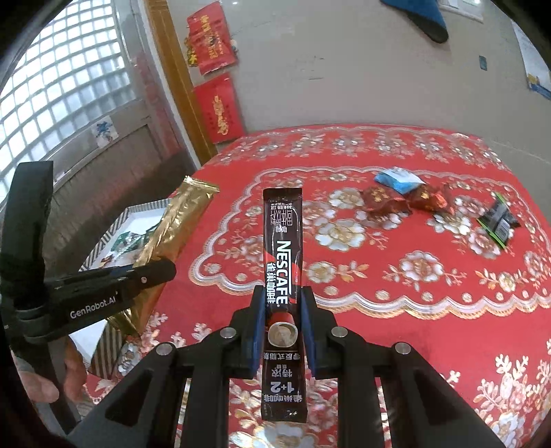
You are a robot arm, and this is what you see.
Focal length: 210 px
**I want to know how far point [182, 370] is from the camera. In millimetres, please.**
Approximately 60mm.

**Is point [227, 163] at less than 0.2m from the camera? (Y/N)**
N.

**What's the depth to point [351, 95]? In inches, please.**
20.0in.

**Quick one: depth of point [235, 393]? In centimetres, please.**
About 14.3cm.

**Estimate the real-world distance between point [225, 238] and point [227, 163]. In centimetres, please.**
Approximately 30.2cm.

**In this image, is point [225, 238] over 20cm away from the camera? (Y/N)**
Y.

